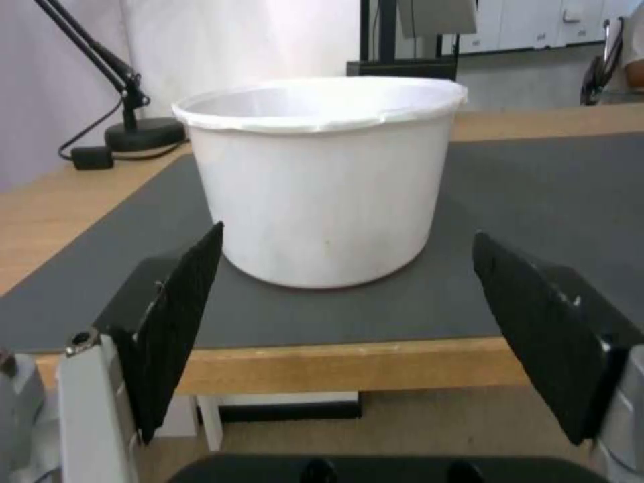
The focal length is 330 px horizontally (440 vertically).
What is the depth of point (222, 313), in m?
0.223
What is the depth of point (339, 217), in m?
0.211
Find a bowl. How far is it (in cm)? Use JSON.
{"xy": [322, 180], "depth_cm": 19.8}
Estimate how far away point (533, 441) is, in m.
1.000
